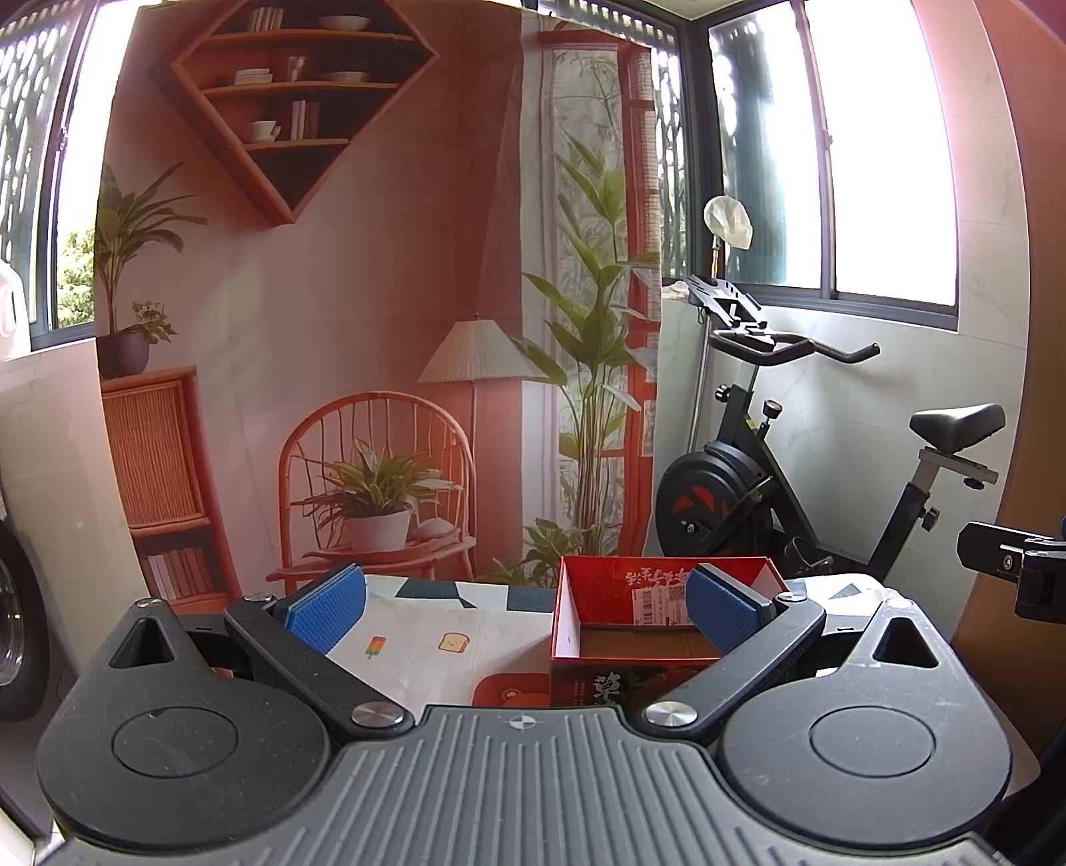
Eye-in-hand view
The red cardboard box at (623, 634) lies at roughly 70 centimetres from the camera.
